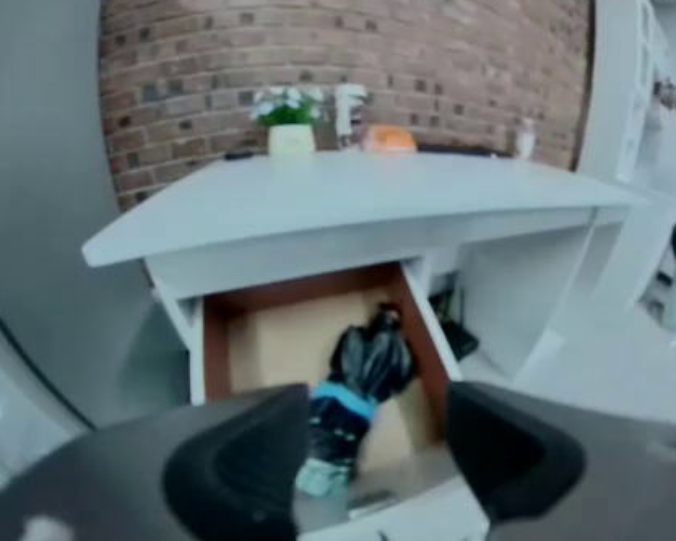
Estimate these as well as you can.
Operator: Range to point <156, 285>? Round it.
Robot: Around 0.23 m.
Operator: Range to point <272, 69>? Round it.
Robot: Around 0.56 m.
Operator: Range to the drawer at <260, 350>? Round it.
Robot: Around 0.36 m.
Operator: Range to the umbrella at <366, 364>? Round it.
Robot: Around 0.30 m.
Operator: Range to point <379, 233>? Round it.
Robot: Around 0.26 m.
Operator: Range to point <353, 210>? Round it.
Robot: Around 0.19 m.
